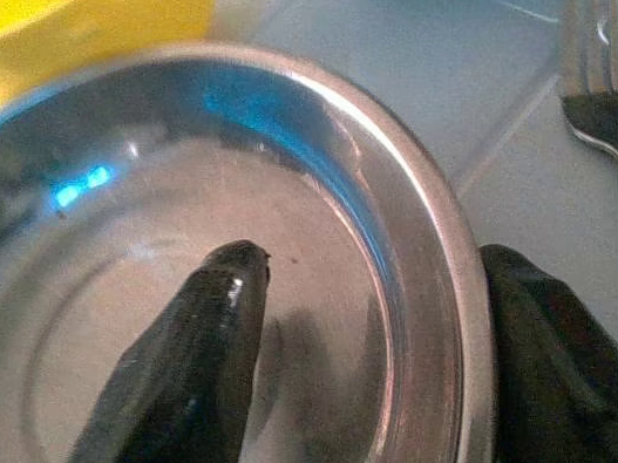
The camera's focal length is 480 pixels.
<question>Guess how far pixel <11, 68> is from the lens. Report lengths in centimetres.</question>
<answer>13.6 centimetres.</answer>
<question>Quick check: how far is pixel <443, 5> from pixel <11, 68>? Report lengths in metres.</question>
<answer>0.138 metres.</answer>
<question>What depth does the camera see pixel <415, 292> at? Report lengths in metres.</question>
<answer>0.089 metres.</answer>
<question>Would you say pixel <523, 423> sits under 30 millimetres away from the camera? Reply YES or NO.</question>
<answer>NO.</answer>
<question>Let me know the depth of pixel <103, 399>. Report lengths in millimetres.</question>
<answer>63 millimetres.</answer>
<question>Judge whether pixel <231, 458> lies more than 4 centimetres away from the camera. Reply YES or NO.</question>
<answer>YES.</answer>
